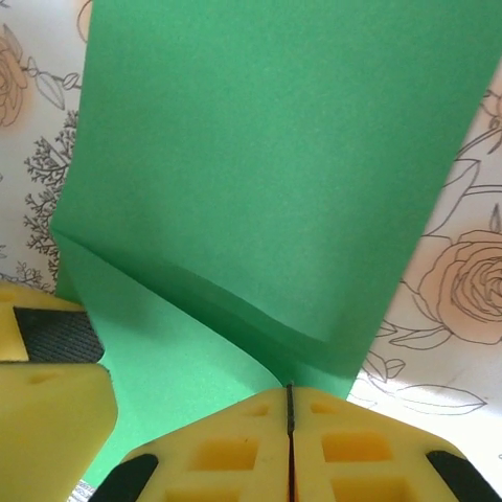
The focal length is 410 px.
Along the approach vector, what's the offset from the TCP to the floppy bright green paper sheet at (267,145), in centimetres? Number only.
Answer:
2.9
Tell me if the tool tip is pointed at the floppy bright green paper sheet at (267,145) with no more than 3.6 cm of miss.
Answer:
No
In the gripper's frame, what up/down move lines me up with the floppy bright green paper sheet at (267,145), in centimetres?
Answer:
up: 5.3
